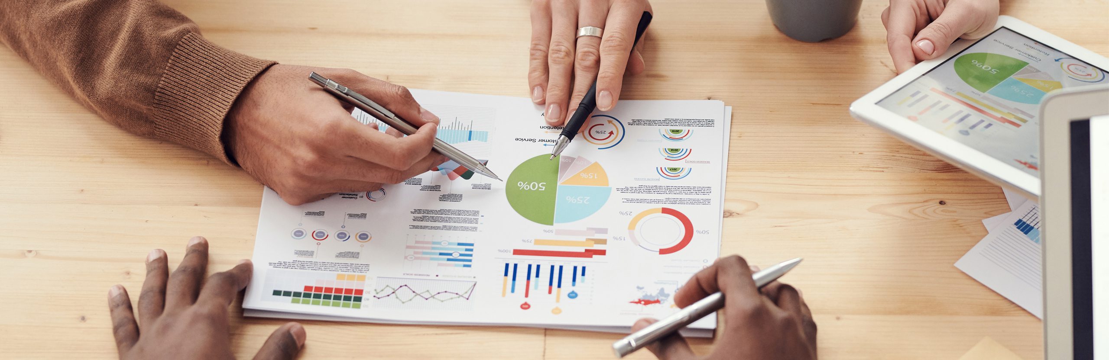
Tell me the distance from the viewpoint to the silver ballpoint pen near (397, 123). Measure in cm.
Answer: 48.2 cm
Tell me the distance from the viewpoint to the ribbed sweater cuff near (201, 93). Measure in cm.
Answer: 50.4 cm
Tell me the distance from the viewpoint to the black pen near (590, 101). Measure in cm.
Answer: 51.2 cm
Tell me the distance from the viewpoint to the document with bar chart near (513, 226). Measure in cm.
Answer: 47.6 cm
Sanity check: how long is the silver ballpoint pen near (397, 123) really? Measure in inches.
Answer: 5.3 in
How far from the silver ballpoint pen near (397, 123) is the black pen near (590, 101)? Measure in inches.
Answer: 5.0 in
